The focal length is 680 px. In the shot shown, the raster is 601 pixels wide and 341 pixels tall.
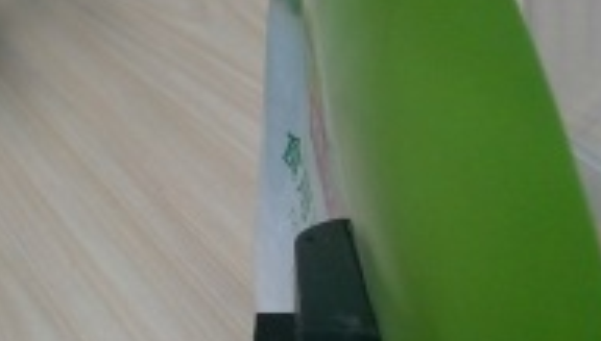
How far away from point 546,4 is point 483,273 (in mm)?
191

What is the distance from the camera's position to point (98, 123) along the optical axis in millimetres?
374

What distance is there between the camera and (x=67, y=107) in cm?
38.8

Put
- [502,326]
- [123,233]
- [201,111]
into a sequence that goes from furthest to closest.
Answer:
[201,111]
[123,233]
[502,326]

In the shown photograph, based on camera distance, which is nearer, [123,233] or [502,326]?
[502,326]

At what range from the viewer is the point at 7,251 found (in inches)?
13.39

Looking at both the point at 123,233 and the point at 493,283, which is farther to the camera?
the point at 123,233

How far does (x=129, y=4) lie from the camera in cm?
42.3

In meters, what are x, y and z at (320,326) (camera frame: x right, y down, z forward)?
(0.002, 0.019, 0.080)

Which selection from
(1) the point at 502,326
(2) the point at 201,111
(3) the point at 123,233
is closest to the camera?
(1) the point at 502,326

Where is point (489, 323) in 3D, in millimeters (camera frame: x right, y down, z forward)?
(17, 14, 62)

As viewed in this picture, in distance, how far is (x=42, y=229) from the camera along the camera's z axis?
34.2 cm

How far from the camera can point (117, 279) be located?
312 millimetres

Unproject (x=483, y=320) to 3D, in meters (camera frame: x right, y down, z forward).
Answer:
(0.017, 0.014, 0.062)

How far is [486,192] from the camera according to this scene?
2.64 inches

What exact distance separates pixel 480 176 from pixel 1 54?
0.425 meters

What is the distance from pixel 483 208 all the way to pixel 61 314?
0.283m

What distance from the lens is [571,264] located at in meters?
0.061

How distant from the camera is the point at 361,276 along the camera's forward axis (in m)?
0.089

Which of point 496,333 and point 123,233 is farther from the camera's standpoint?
point 123,233

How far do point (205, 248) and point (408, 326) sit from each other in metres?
0.244
